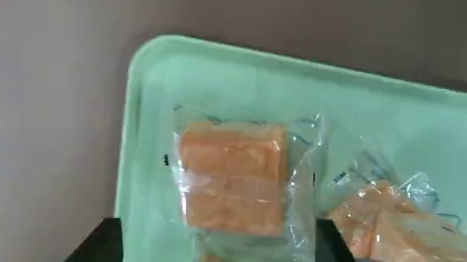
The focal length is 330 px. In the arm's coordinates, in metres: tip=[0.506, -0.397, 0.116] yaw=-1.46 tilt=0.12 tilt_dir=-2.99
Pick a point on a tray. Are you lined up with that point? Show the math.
Tray: pixel (449, 134)
Where the gripper would land: (227, 167)
Offset right in the image ≈ 0.177 m
Offset up in the image ≈ 0.009 m
Image right, in the arm's axes = (cos(yaw), sin(yaw)) = (cos(-1.46), sin(-1.46)) = (0.111, -0.994)
Image up, in the arm's axes = (-sin(yaw), cos(yaw)) = (0.994, 0.111)
Move = offset right · image right + offset up · image up = 0.177 · (0.111, -0.994) + 0.009 · (0.994, 0.111) = (0.029, -0.175) m
New position = tip + move = (0.506, -0.397) + (0.029, -0.175) = (0.535, -0.572) m
Length of the move = √(0.029² + (-0.175)²) = 0.177 m
Lined up (within 0.02 m)? 0.177 ≥ 0.02, so no
